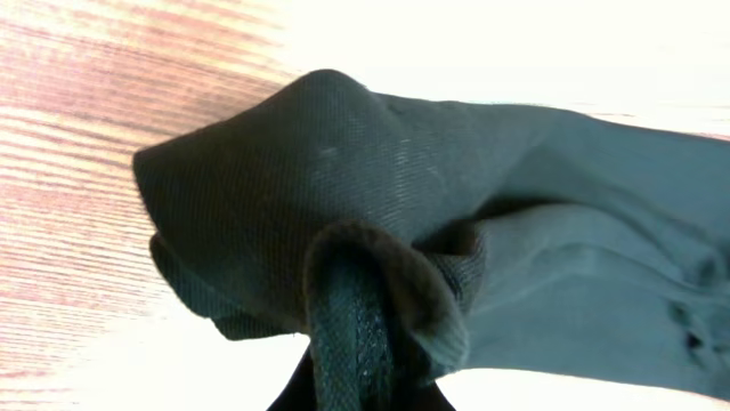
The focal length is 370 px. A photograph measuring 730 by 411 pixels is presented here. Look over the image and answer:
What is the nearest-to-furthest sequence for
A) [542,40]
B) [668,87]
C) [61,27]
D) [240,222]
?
[240,222] < [61,27] < [542,40] < [668,87]

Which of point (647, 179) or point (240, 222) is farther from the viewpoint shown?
point (647, 179)

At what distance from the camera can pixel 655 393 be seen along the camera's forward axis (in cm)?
32.4

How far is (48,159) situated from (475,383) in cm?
31.5

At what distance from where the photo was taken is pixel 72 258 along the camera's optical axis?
211 mm

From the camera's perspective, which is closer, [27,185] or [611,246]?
[27,185]

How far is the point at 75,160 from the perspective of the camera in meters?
0.196

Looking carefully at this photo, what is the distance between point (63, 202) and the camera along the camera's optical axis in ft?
0.660

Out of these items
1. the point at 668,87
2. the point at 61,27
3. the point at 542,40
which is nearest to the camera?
the point at 61,27

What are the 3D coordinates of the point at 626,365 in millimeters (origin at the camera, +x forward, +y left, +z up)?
(301, -213, -131)

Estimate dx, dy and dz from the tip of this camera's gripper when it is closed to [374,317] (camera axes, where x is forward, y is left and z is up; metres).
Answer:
(-0.015, -0.003, 0.010)

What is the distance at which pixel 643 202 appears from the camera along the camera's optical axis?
0.848ft

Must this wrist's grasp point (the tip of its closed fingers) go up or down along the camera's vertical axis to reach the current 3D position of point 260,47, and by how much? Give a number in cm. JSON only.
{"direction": "up", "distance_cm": 11.7}

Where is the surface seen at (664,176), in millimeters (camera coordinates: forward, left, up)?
(255, -207, 21)

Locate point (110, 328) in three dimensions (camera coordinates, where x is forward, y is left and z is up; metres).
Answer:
(0.227, 0.159, -0.075)

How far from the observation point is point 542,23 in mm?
214

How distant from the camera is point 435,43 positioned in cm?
20.8

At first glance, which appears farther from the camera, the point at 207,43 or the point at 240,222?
the point at 207,43

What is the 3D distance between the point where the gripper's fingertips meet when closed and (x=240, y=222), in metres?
0.045

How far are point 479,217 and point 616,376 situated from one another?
0.200m

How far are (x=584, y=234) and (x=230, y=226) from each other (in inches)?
9.40

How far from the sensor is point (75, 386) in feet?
0.770

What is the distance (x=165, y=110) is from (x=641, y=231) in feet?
1.052

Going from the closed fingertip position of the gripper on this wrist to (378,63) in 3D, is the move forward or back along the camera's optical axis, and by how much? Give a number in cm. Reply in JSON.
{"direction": "forward", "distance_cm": 11.1}

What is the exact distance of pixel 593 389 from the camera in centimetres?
31.2

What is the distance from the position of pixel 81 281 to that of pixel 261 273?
182mm

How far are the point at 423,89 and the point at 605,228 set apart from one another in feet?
0.530
